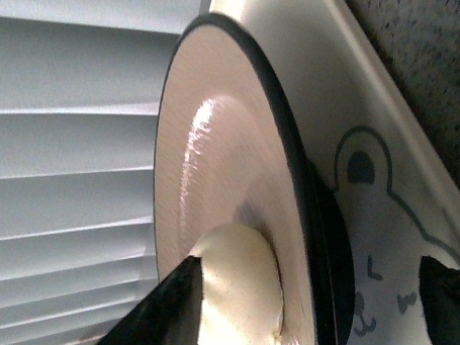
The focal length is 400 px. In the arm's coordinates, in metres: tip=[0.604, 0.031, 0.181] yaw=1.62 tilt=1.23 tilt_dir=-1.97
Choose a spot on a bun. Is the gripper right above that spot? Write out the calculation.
Bun: pixel (241, 295)
Spot straight below the gripper: (438, 251)
Offset right in the image ~ -0.052 m
Offset up in the image ~ -0.026 m
Image right, in the arm's axes = (cos(yaw), sin(yaw)) = (cos(1.62), sin(1.62)) = (-0.049, 0.999)
Image up, in the arm's axes = (-sin(yaw), cos(yaw)) = (-0.999, -0.049)
Move = offset right * image right + offset up * image up = -0.052 * (-0.049, 0.999) + (-0.026) * (-0.999, -0.049) = (0.029, -0.051) m
Goal = tip + move = (0.604, 0.031) + (0.029, -0.051) = (0.633, -0.020) m
Length of the move = sqrt(0.029**2 + (-0.051)**2) = 0.059 m
Lined up (within 0.02 m)? 0.059 >= 0.02, so no
